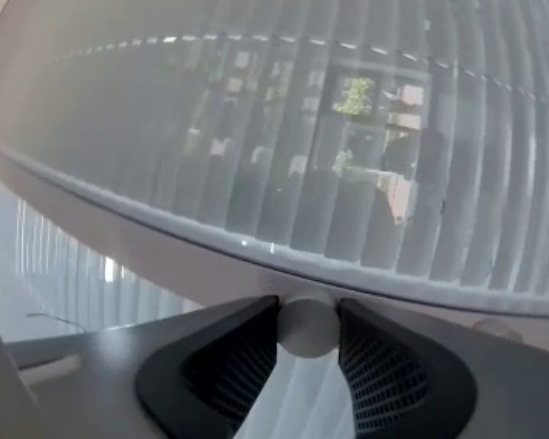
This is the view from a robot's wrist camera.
Where in the image do you see a small round grey knob, and how far from the camera (in cm)?
(308, 323), 10.1 cm
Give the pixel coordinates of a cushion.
I'd need a view that shows the cushion, and this one doesn't.
